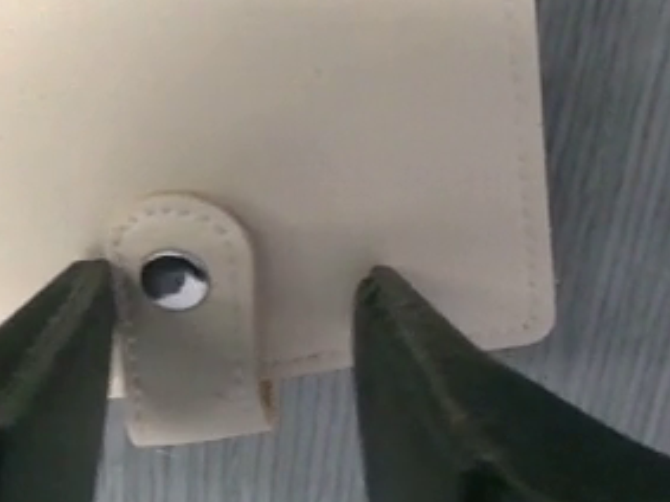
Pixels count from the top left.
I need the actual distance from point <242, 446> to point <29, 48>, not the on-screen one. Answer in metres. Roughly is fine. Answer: 0.08
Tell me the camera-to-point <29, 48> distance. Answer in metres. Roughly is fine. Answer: 0.13
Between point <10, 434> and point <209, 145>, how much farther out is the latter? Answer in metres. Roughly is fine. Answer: 0.05
